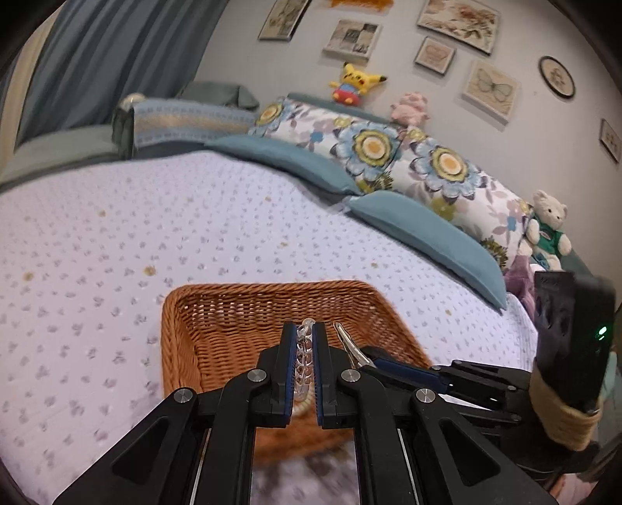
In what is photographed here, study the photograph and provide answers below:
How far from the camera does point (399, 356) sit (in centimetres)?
28.8

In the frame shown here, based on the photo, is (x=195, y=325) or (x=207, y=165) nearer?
(x=195, y=325)

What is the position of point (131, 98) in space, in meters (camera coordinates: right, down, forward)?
(-1.103, -1.067, 0.927)

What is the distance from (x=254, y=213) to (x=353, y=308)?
0.358 metres

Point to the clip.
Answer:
(348,342)

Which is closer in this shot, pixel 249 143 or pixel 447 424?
pixel 447 424

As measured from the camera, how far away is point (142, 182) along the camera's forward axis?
520mm

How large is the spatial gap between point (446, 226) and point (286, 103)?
96.3 centimetres

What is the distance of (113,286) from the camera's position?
0.832 ft

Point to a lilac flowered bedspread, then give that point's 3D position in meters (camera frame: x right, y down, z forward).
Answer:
[117,233], at (-0.343, -0.059, 0.335)

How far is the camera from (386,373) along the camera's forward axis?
0.135 meters

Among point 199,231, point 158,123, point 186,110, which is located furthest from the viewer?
point 186,110

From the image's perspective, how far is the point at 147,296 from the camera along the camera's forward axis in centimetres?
27.1

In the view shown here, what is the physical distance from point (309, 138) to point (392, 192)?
1.401 feet

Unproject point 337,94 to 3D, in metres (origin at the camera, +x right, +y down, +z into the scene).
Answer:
(0.165, -0.899, 1.017)

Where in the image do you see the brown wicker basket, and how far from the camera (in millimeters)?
[183, 338], 217 millimeters

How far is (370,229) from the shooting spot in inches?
28.46

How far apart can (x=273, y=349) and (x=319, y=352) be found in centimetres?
2.0

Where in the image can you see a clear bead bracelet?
[303, 357]

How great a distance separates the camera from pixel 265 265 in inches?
16.49

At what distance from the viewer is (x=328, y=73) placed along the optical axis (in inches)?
42.39
